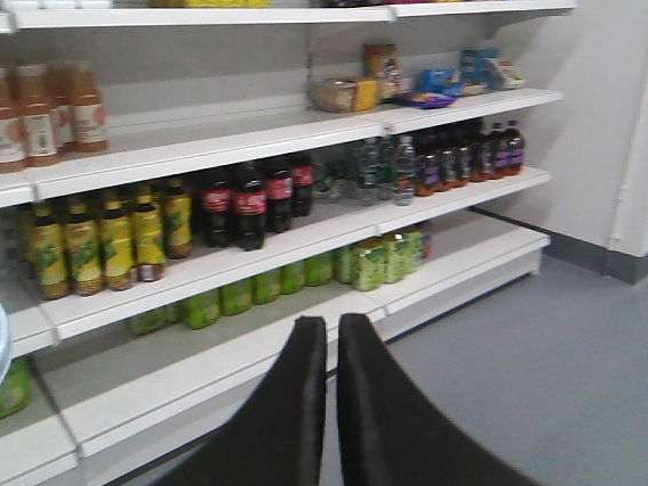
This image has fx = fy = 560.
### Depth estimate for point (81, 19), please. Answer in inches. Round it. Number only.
36

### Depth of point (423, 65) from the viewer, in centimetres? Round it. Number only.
199

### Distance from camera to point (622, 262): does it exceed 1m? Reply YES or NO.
YES

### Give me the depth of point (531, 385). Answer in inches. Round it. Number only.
65

